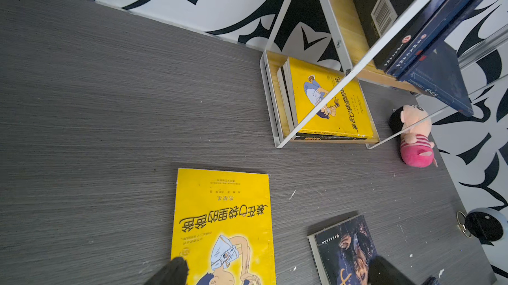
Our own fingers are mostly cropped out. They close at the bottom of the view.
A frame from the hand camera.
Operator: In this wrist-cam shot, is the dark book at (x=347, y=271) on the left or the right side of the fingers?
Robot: Right.
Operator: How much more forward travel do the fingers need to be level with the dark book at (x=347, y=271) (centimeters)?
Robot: Roughly 15.7 centimeters.
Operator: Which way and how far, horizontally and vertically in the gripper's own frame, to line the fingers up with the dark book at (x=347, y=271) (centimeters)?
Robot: Right: 13.0 centimeters and down: 23.0 centimeters.
